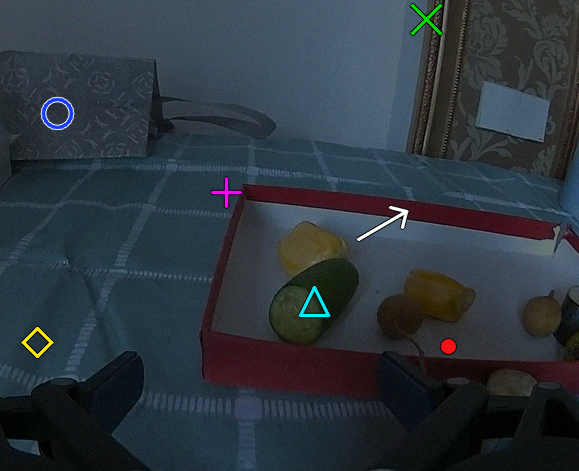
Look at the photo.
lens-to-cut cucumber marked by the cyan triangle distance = 211mm
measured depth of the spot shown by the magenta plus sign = 410mm
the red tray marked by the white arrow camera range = 353mm
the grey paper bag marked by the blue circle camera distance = 421mm
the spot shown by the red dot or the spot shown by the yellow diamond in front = the spot shown by the yellow diamond
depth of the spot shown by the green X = 622mm
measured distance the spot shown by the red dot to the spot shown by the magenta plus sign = 259mm
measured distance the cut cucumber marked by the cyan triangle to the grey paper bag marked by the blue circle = 391mm
